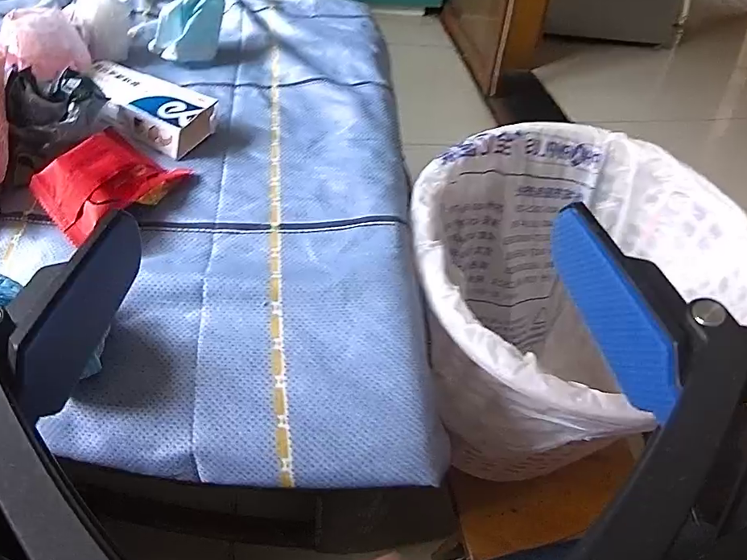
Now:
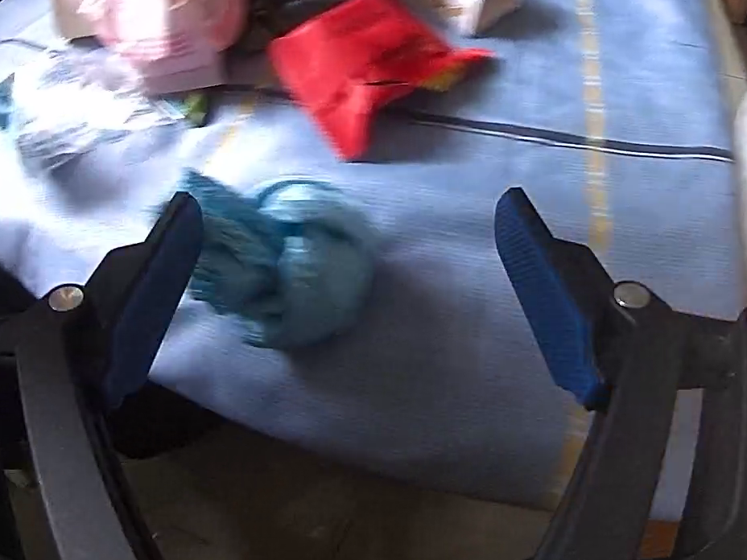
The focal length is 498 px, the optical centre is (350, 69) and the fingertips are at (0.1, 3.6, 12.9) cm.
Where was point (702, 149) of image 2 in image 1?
[366, 218]
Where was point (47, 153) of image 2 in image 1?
out of view
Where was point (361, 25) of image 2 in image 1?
[89, 160]
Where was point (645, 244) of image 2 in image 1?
[316, 292]
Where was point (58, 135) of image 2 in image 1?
out of view
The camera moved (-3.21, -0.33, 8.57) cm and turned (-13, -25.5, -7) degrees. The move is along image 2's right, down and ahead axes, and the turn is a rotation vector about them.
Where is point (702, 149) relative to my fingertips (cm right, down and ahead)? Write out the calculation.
Same point in image 1: (366, 218)
Lens distortion: too large to triangulate
Depth by eye ≈ 18.6 cm
Right of the camera ≈ 16.3 cm
Down from the camera ≈ 3.7 cm
Offset = (right, down, depth) - fingertips = (16.3, 3.7, 18.6) - (0.1, 3.6, 12.9) = (16.2, 0.1, 5.7) cm
If I closed now, would that point be between the fingertips? no
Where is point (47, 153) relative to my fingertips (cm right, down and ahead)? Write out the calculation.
Same point in image 1: out of view, so can't triangulate
Depth by eye ≈ 19.8 cm
Right of the camera ≈ -14.1 cm
Down from the camera ≈ 3.9 cm
Offset = (right, down, depth) - fingertips = (-14.1, 3.9, 19.8) - (0.1, 3.6, 12.9) = (-14.2, 0.3, 6.9) cm
If I closed now, would that point be between the fingertips? no
